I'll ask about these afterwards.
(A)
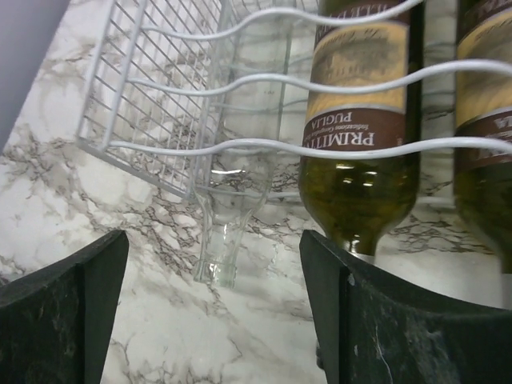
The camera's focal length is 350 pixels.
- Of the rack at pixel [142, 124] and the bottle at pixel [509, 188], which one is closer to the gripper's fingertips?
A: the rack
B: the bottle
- B
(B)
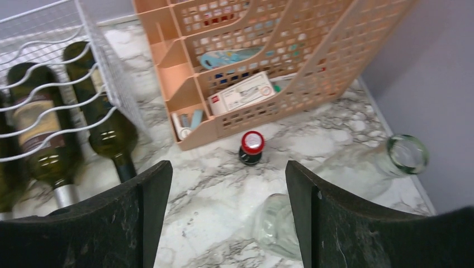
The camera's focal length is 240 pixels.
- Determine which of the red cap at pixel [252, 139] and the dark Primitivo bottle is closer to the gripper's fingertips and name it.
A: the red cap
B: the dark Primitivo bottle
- A
